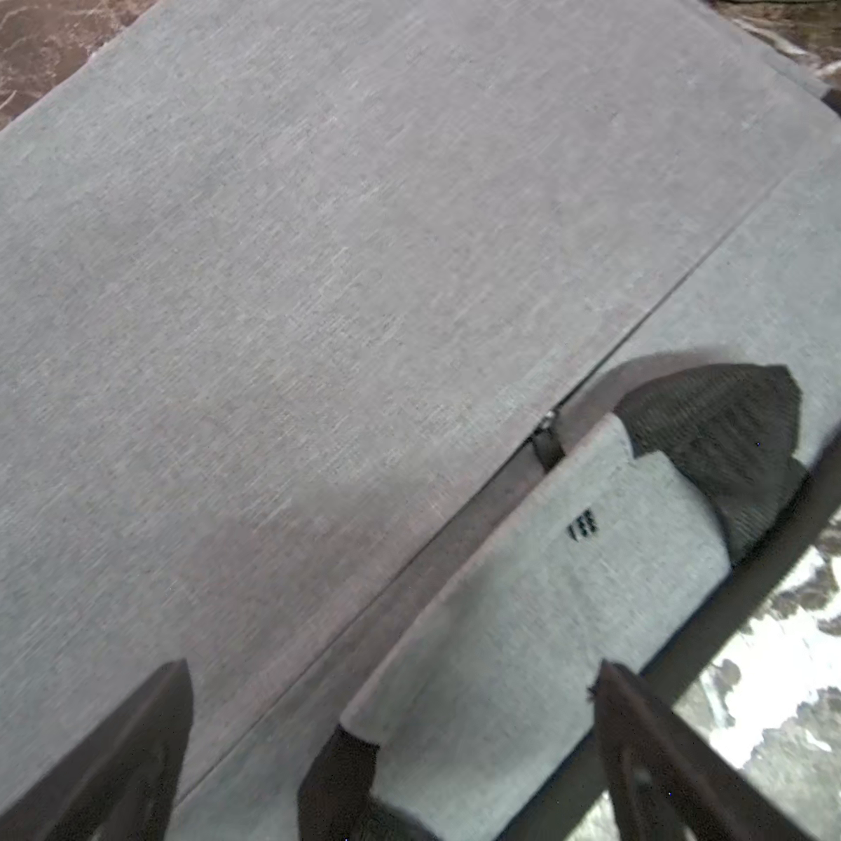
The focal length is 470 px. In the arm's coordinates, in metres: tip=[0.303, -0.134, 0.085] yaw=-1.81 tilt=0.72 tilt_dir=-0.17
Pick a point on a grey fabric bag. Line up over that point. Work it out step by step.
Grey fabric bag: pixel (141, 415)
Going straight down, the gripper lands at: (398, 649)
Error right in the image ≈ -0.083 m
Error up in the image ≈ 0.064 m
Image right, in the arm's axes = (cos(yaw), sin(yaw)) = (cos(-1.81), sin(-1.81)) = (-0.237, -0.972)
Image up, in the arm's axes = (-sin(yaw), cos(yaw)) = (0.972, -0.237)
Move = error right × image right + error up × image up = -0.083 × (-0.237, -0.972) + 0.064 × (0.972, -0.237) = (0.082, 0.066) m
Target = tip + move = (0.303, -0.134) + (0.082, 0.066) = (0.385, -0.068) m
Distance to move = √(0.082² + 0.066²) = 0.105 m
Lined up to begin with (within 0.02 m)? 0.105 ≥ 0.02, so no
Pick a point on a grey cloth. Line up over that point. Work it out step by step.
Grey cloth: pixel (472, 708)
Going straight down, the gripper lands at: (398, 649)
Error right in the image ≈ 0.021 m
Error up in the image ≈ -0.017 m
Image right, in the arm's axes = (cos(yaw), sin(yaw)) = (cos(-1.81), sin(-1.81)) = (-0.237, -0.972)
Image up, in the arm's axes = (-sin(yaw), cos(yaw)) = (0.972, -0.237)
Move = error right × image right + error up × image up = 0.021 × (-0.237, -0.972) + (-0.017) × (0.972, -0.237) = (-0.022, -0.016) m
Target = tip + move = (0.303, -0.134) + (-0.022, -0.016) = (0.281, -0.150) m
Distance to move = √((-0.022)² + (-0.016)²) = 0.027 m
Lined up to begin with (within 0.02 m)? 0.027 ≥ 0.02, so no
